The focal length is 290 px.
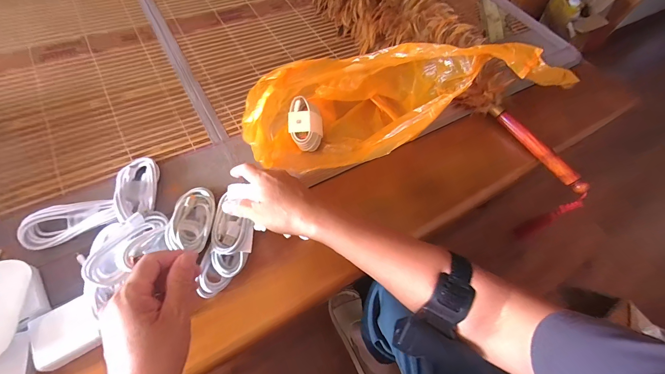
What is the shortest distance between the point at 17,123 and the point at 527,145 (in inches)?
34.23

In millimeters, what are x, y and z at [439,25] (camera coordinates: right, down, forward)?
(207, -313, 569)

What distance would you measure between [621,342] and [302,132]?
421 mm

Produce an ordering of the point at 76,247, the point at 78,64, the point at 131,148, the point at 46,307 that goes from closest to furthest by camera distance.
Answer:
the point at 46,307 → the point at 76,247 → the point at 131,148 → the point at 78,64

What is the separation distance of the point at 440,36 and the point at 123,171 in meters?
0.626

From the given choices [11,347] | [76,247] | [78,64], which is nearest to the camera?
[11,347]

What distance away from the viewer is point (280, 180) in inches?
14.02

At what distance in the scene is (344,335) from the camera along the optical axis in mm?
775

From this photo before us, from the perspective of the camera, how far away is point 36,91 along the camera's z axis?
20.07 inches

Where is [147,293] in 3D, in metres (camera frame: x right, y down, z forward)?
(-0.157, 0.090, 0.248)

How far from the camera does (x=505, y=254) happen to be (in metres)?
1.250

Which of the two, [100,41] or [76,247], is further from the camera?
[100,41]

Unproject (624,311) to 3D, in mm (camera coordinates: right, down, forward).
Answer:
(662, 282, 665)

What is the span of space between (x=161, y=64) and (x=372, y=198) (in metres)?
0.487

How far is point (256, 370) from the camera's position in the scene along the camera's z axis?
2.586ft

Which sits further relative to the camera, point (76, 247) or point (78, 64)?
point (78, 64)

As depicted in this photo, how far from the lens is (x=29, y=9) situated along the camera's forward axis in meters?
0.632

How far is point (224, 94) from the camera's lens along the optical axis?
1.815 ft

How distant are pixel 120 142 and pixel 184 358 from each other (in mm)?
388

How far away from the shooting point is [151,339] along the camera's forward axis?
0.228 meters

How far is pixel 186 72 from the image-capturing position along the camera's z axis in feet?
1.876

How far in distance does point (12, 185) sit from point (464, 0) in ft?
3.550
